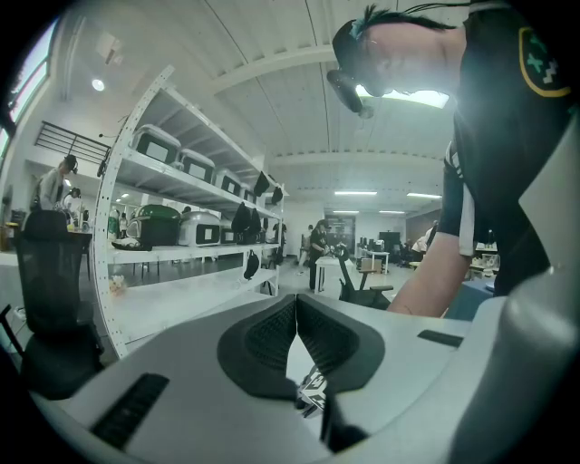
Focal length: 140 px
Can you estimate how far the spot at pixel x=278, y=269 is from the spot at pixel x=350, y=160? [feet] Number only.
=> 8.2
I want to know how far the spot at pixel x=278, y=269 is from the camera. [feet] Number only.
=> 7.0
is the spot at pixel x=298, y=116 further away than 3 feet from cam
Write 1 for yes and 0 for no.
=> 1
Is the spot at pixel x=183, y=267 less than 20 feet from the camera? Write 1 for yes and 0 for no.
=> 1
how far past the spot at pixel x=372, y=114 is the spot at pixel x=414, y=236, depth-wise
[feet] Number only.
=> 11.0
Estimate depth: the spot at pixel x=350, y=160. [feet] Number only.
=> 8.1
